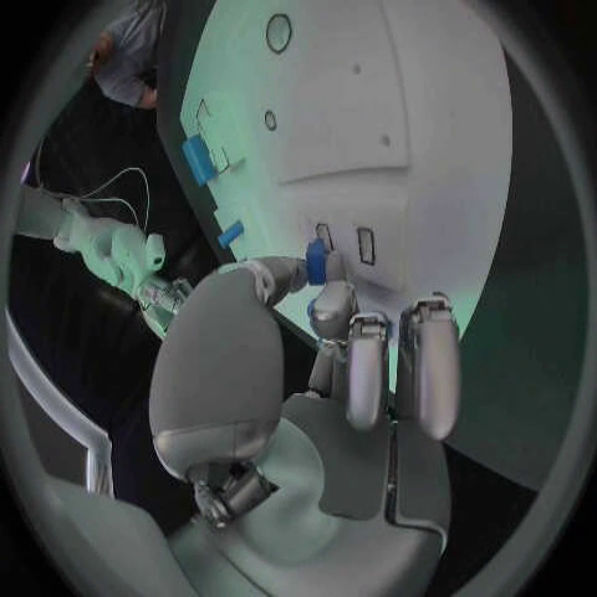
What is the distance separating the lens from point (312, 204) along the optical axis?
0.124 meters

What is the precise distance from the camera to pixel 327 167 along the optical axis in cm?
9.2

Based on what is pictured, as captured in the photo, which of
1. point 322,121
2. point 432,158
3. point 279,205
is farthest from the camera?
point 279,205

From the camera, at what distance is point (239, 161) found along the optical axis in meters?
0.159

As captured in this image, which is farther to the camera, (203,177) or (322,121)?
(203,177)

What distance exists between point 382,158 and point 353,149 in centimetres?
1.6

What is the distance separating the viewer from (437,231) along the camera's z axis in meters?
0.072

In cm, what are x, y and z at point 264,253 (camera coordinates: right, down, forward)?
(-5.3, -5.4, 24.0)

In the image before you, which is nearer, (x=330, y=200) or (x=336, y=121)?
(x=336, y=121)

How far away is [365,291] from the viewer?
0.468 ft

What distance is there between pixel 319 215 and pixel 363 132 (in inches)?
2.48

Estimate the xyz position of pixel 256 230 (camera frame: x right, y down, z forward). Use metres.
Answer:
(-0.059, -0.074, 0.217)

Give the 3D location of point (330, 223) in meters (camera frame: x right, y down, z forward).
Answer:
(0.022, -0.045, 0.119)

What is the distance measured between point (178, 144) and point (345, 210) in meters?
0.427

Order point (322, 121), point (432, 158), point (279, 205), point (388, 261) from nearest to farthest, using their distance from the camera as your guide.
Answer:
point (432, 158) < point (322, 121) < point (388, 261) < point (279, 205)

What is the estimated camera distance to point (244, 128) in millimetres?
123

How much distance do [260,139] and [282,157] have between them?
2.8cm

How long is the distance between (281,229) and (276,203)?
0.025m

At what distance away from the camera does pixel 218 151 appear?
145mm

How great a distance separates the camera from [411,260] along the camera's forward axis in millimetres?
94

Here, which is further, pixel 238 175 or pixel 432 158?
pixel 238 175

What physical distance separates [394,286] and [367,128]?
0.082 metres

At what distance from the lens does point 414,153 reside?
59 millimetres
